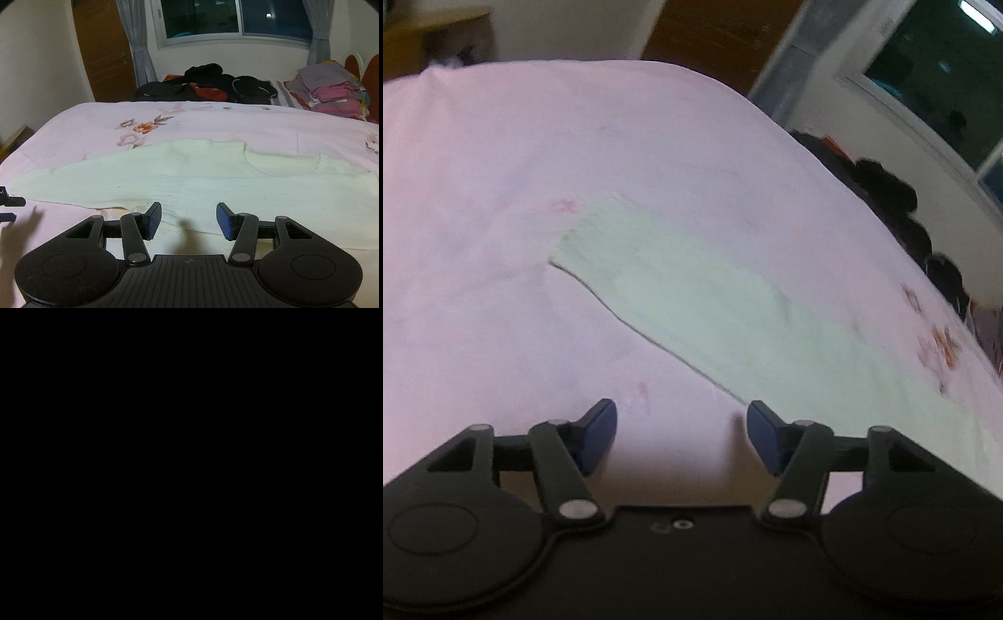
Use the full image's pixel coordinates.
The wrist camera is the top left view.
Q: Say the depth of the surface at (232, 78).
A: 115.2 cm.
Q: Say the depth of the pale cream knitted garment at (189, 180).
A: 25.1 cm.
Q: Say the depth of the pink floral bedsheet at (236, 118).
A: 37.0 cm.
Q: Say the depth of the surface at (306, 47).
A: 117.7 cm.
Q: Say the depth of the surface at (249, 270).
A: 4.9 cm.
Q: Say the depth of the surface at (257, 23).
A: 122.6 cm.
